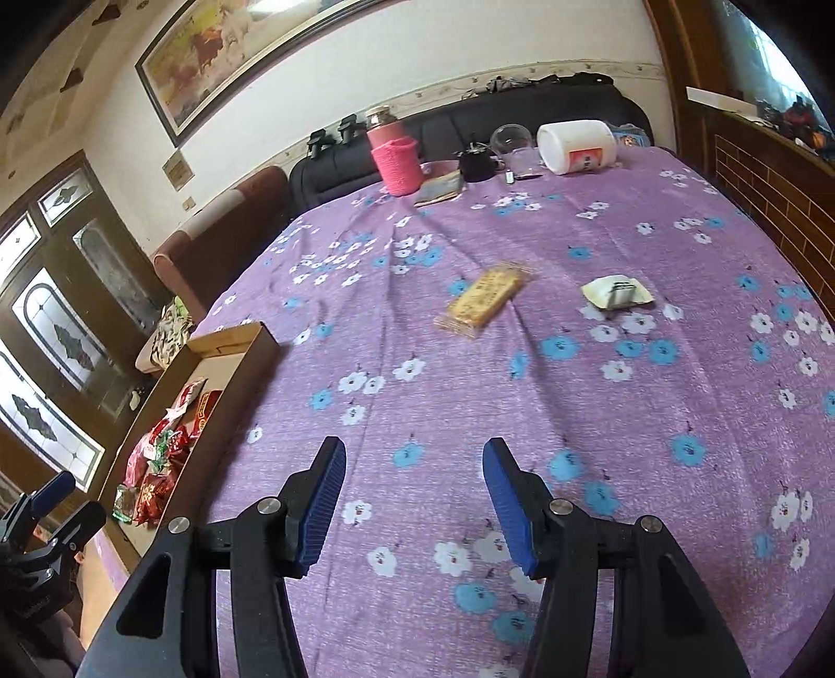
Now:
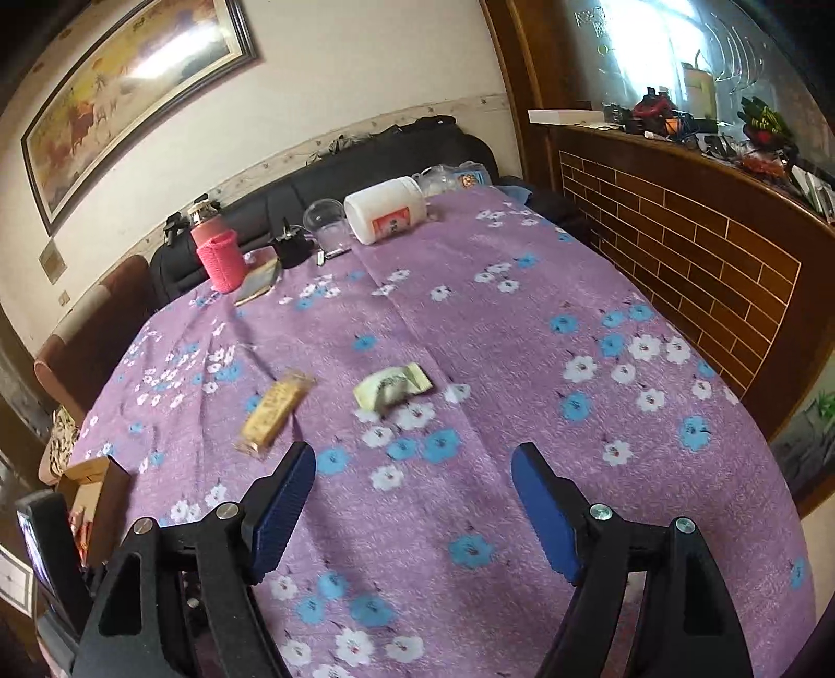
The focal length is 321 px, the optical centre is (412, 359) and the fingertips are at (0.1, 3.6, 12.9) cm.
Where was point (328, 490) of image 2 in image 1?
[557, 374]
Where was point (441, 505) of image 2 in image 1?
[666, 403]
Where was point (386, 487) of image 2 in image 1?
[617, 379]
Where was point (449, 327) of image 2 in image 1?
[658, 259]
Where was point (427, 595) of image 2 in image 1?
[650, 488]
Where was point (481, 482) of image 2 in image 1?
[697, 390]
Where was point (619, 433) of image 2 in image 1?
[788, 383]
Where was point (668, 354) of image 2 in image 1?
[821, 333]
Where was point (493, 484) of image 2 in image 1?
[706, 394]
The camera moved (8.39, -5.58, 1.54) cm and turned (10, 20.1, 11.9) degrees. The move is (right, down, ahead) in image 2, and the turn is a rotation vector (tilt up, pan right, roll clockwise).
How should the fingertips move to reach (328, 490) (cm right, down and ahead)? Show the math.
Match in image 1: (557, 374)
Lens distortion: too large to triangulate
Depth by eye ≈ 20.0 cm
Right of the camera ≈ -5.7 cm
Down from the camera ≈ 8.9 cm
Offset = (right, down, depth) - fingertips = (-5.7, 8.9, 20.0) - (0.1, 3.6, 12.9) = (-5.8, 5.3, 7.1) cm
Between the fingers? no
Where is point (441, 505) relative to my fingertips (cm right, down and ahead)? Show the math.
Match in image 1: (666, 403)
Lens distortion: too large to triangulate
Depth by eye ≈ 17.6 cm
Right of the camera ≈ 1.7 cm
Down from the camera ≈ 8.6 cm
Offset = (right, down, depth) - fingertips = (1.7, 8.6, 17.6) - (0.1, 3.6, 12.9) = (1.6, 5.0, 4.7) cm
Between the fingers? no
